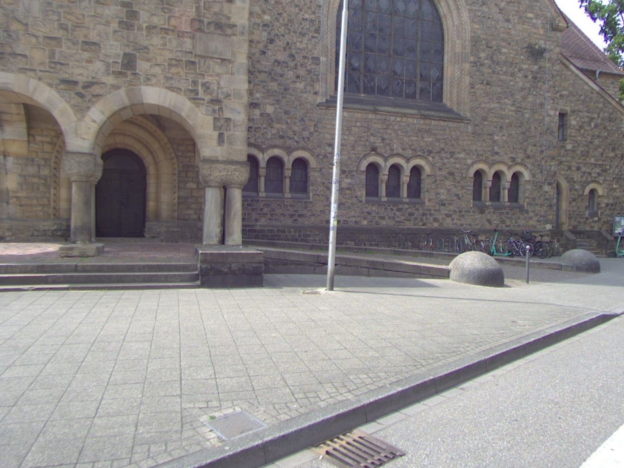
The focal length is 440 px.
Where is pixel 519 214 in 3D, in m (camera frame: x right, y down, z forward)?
(9.63, -0.88, 20.89)

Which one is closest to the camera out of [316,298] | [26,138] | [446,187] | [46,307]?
[46,307]

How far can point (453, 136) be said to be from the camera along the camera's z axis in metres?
19.8

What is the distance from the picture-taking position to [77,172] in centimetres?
904

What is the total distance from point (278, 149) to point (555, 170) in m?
13.5

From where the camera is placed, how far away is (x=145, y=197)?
50.6ft

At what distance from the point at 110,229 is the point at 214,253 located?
8.58 metres

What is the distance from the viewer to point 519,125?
20.8 meters

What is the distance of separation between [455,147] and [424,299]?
44.5 feet

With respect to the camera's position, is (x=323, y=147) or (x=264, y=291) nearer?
(x=264, y=291)

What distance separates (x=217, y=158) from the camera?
32.2 ft

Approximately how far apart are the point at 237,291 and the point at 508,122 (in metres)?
17.5

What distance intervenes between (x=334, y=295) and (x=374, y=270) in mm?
3172

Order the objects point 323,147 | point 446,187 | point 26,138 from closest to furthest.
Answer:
point 26,138
point 323,147
point 446,187

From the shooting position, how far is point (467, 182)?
20.0 metres

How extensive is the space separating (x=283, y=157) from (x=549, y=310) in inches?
474

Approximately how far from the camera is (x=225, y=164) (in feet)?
32.4

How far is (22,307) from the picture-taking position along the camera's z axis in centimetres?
616

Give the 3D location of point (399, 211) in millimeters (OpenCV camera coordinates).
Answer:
(3731, -916, 19125)

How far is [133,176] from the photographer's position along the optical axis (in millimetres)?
15278

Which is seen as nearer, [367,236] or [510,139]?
[367,236]

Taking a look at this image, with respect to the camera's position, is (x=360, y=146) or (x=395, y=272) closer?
(x=395, y=272)

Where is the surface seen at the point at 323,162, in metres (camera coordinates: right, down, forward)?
(0.44, -2.79, 18.04)
